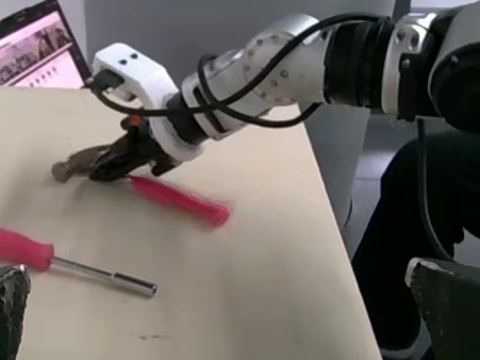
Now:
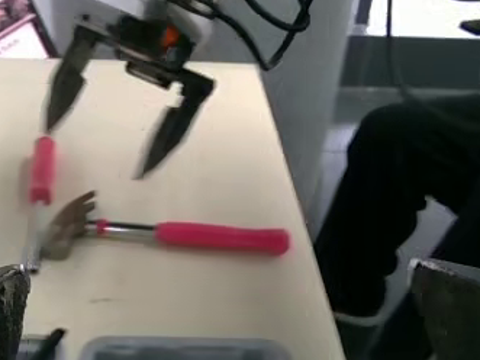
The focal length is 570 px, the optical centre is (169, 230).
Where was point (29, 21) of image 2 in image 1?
[67, 49]
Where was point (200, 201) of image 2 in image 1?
[245, 237]
